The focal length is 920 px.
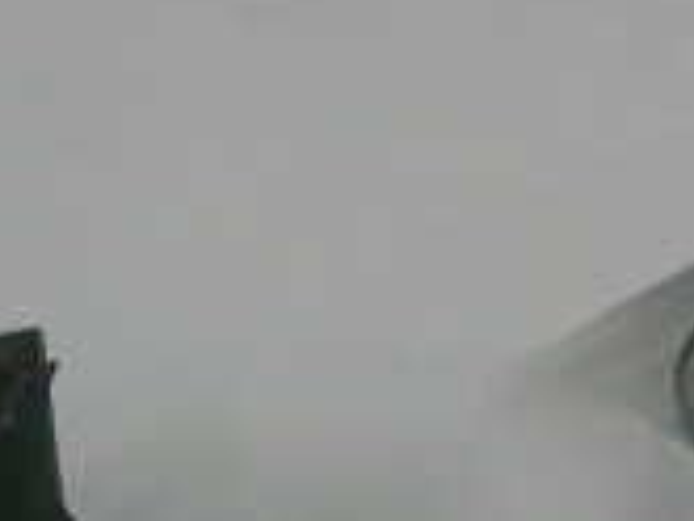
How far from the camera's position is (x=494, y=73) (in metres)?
0.259

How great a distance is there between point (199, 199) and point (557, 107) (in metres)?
0.105

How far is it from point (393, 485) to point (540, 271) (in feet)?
0.225

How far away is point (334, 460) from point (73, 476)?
4.4 cm

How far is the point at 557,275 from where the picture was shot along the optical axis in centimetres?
20.3

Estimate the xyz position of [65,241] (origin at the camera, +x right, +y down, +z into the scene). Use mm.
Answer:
(-57, -3, 192)

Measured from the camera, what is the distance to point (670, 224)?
0.726 feet

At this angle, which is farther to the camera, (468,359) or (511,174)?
(511,174)

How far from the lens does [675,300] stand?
202 mm

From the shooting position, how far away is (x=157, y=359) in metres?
0.173

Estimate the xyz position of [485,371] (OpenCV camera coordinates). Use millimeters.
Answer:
(28, 22, 180)

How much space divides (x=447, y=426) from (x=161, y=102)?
111 millimetres

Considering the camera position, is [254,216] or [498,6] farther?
[498,6]

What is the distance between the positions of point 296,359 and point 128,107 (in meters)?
0.086

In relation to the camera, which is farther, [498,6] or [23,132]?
[498,6]

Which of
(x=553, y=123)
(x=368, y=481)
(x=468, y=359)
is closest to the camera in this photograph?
(x=368, y=481)

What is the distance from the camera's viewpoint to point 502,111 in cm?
24.6

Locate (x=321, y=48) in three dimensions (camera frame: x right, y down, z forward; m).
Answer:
(-0.006, -0.057, 0.257)

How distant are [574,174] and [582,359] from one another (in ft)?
0.206

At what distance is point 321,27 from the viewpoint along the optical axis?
0.869 feet

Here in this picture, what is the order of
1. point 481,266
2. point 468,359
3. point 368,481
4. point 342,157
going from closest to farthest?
1. point 368,481
2. point 468,359
3. point 481,266
4. point 342,157

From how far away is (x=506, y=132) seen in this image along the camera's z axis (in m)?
0.240

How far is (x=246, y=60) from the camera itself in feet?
0.811
